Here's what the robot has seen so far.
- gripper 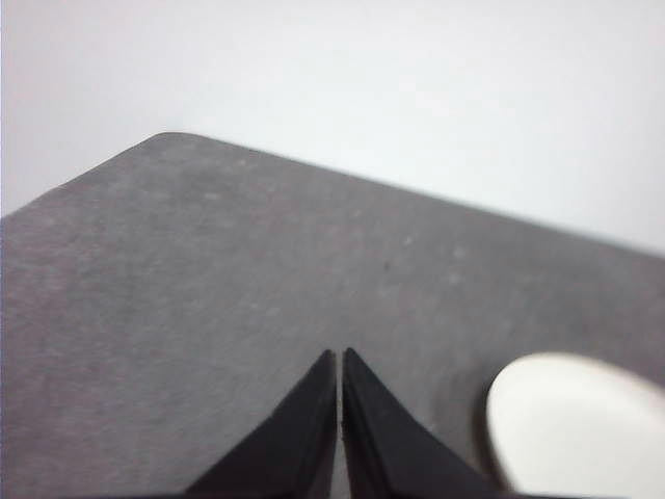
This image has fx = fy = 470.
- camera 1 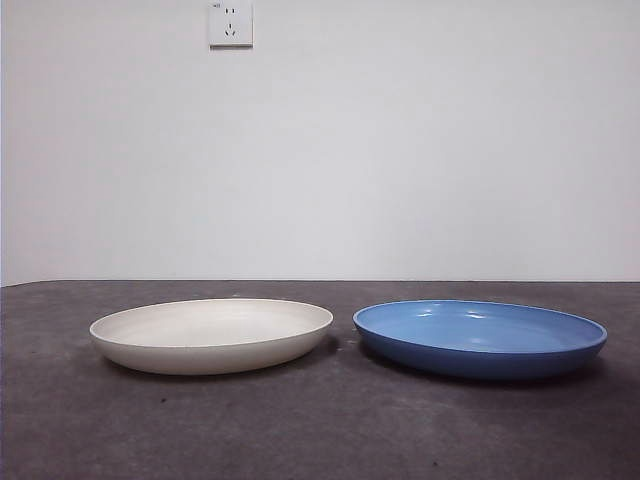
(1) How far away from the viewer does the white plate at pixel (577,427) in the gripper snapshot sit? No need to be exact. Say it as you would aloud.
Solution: thirteen inches
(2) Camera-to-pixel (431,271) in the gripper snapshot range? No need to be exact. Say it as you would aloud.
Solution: twenty inches
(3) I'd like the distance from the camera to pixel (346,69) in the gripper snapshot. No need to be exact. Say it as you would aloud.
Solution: twenty-six inches
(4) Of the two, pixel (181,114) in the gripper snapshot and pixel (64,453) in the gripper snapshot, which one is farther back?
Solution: pixel (181,114) in the gripper snapshot
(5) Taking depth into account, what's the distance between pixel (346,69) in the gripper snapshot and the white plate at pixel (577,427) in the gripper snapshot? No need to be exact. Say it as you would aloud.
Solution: twenty inches
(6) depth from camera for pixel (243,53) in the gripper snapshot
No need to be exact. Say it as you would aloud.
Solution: twenty-six inches
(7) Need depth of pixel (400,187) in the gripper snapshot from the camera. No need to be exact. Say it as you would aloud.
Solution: twenty-nine inches
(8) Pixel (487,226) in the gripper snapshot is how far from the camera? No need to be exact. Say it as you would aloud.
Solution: twenty-seven inches
